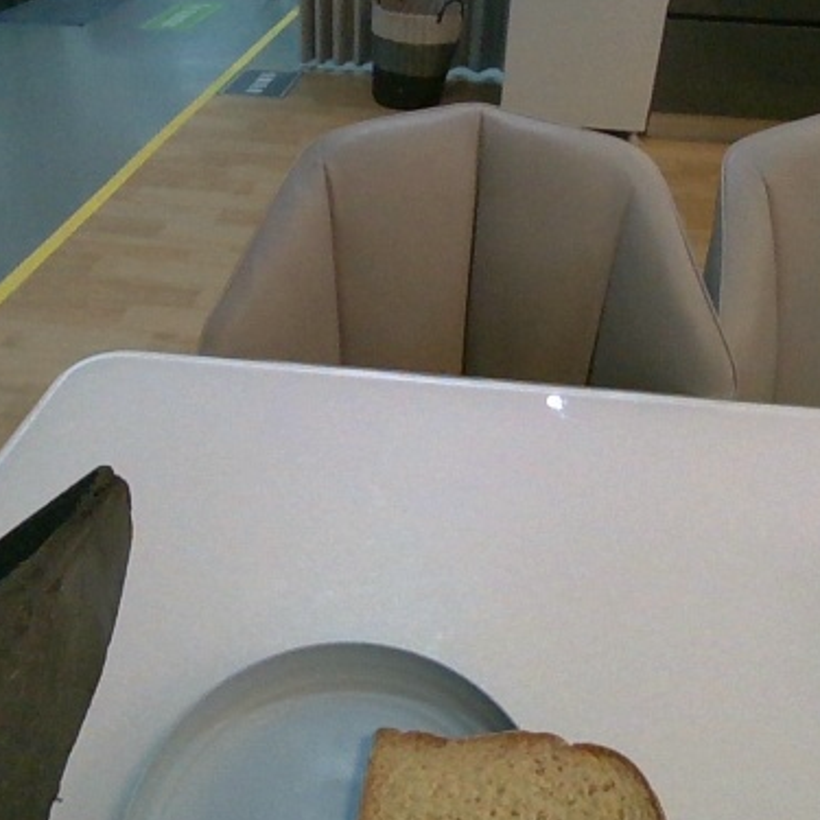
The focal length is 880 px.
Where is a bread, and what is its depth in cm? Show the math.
Position in the image: (510, 792)
Endpoints: (364, 780), (646, 780)
Span in the image = 646 - 364 = 282 px
Physical span ≈ 13.1 cm
Distance = focal length · physical span / span in the image = 880 · 13.1 / 282 = 40.9 cm
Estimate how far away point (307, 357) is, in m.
0.838
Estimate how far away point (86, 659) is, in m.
0.089
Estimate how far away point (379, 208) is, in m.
0.820
